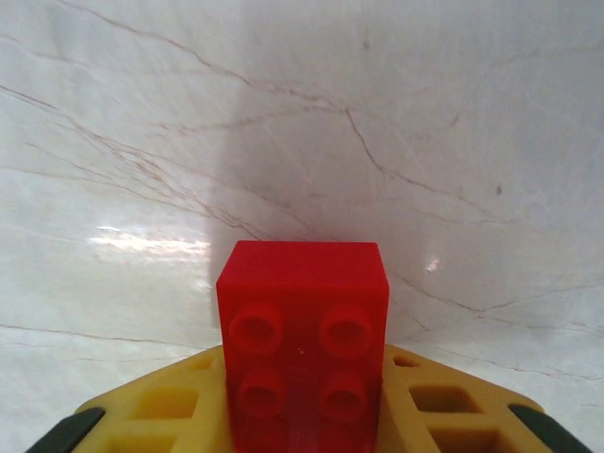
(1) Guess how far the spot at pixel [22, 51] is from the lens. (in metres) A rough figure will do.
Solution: 0.08 m
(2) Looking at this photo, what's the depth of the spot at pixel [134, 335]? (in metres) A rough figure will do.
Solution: 0.11 m
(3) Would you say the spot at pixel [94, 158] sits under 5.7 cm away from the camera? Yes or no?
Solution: no
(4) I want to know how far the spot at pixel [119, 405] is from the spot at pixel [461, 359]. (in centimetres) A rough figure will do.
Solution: 9 cm
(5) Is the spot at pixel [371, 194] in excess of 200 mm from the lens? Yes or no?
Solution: no
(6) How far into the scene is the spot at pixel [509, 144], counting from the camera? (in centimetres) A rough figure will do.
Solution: 8 cm
